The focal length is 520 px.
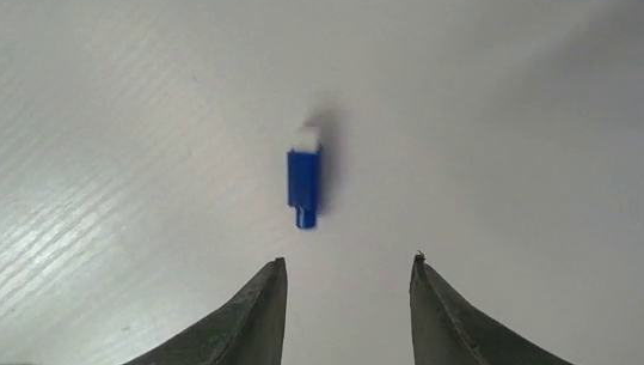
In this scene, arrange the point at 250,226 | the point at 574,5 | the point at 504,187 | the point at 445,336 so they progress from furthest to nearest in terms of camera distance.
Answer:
the point at 250,226 → the point at 504,187 → the point at 574,5 → the point at 445,336

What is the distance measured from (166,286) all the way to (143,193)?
4.8 cm

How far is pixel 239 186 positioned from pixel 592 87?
0.144 meters

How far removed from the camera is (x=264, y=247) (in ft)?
0.758

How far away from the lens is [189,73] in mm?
211

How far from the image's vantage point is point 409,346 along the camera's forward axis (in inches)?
9.21

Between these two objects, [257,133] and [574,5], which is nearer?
[574,5]

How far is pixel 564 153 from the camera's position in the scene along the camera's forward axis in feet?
0.629

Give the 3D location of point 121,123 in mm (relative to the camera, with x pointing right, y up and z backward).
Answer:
(-85, 24, -225)

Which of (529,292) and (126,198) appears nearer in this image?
(529,292)

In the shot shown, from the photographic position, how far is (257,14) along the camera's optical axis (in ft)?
0.650

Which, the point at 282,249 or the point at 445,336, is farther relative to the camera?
the point at 282,249

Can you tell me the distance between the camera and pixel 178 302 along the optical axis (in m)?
0.251

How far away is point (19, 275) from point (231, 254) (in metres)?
0.115

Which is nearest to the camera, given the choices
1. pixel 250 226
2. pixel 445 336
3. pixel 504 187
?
pixel 445 336

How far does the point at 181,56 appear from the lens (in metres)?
0.209

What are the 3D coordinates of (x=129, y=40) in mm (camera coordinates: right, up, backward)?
(-76, 56, -212)

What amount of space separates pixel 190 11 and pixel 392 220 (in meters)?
0.114

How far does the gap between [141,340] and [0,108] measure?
126mm

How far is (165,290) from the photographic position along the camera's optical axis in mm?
250

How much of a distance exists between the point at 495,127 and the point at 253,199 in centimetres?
10.4

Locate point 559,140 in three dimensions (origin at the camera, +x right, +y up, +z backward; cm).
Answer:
(9.0, 1.6, -19.0)

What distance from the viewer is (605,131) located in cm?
18.6
